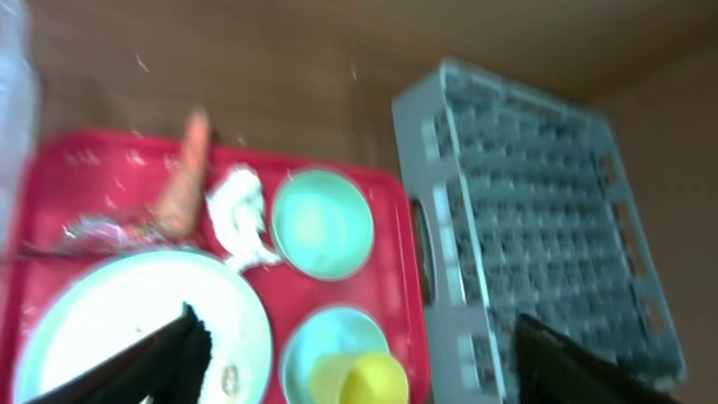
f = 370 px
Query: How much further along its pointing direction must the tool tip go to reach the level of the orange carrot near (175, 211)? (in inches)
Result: approx. 8.5in
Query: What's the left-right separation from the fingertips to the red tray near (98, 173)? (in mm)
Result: left by 239mm
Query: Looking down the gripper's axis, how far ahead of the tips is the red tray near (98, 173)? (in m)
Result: approx. 0.237m
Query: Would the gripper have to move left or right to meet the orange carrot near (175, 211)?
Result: left
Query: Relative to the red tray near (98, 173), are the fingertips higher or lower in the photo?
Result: lower
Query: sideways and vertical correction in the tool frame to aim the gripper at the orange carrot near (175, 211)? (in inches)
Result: left by 6.5in, down by 3.0in
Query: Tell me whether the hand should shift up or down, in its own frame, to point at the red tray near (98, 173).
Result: down
